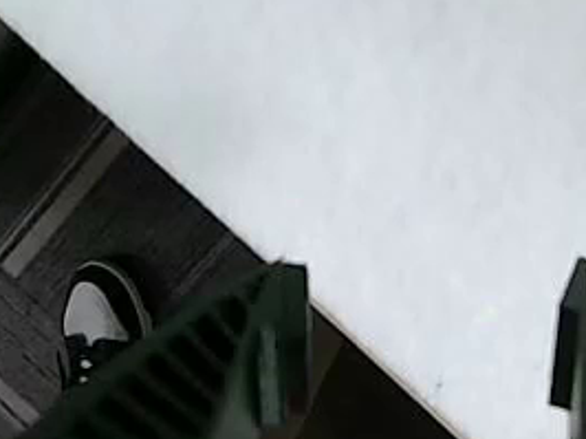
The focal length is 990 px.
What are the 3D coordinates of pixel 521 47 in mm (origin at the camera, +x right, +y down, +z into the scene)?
(40, -30, 172)

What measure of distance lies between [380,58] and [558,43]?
3.2cm

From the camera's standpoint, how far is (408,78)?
0.18 metres

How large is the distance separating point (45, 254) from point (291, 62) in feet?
3.27

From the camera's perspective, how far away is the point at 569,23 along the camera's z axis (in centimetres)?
16.9

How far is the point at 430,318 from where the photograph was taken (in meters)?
0.19

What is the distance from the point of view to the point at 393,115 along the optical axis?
7.18 inches

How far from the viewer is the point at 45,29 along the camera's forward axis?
194mm

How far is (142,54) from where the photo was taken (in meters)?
0.19

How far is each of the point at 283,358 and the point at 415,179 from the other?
2.86 inches

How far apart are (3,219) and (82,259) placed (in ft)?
0.33

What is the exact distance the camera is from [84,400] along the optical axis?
0.10 m

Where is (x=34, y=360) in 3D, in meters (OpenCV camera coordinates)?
(-0.298, 0.161, 1.187)

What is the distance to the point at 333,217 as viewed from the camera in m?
0.19

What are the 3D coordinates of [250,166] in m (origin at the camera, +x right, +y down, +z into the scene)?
(-0.008, -0.010, 0.193)

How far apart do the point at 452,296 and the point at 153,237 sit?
92.6 cm

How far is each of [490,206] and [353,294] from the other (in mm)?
33

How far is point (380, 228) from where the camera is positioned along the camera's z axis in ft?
0.62
